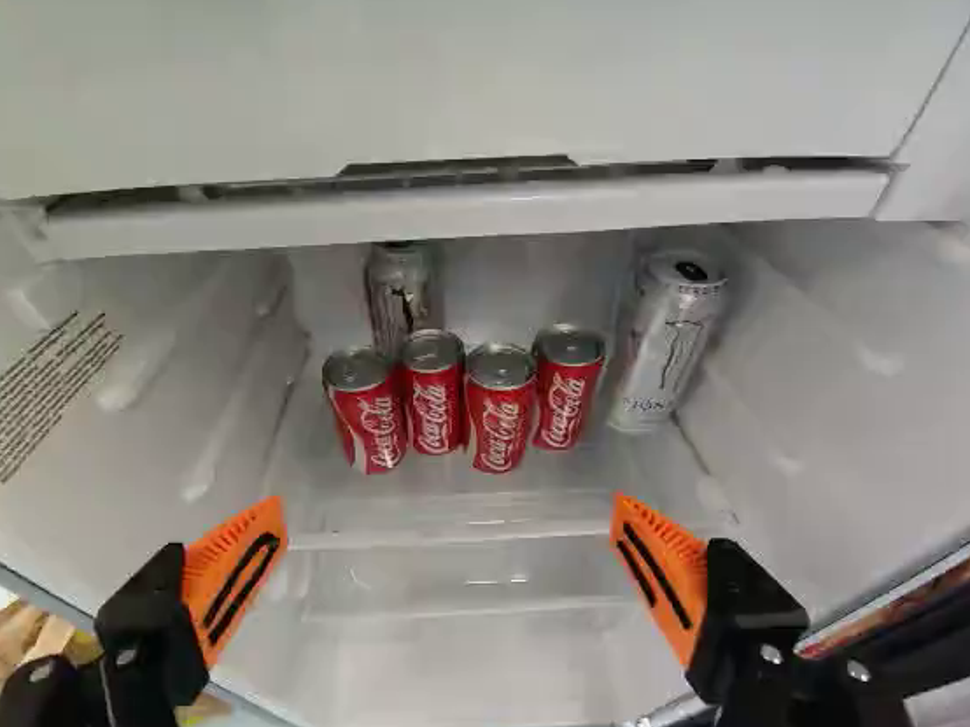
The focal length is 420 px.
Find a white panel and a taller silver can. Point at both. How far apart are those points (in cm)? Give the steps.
White panel: pixel (445, 72), depth ≈ 12.4 cm
Taller silver can: pixel (666, 340), depth ≈ 31.0 cm
Difference across the image ≈ 17.1 cm
Depth difference = 31.0 - 12.4 = 18.6 cm
Distance = sqrt(difference across the image^2 + depth difference^2) = sqrt(17.1^2 + 18.6^2) = 25.3 cm
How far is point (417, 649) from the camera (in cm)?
57.3
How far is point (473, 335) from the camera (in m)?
0.507
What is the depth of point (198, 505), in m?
0.279
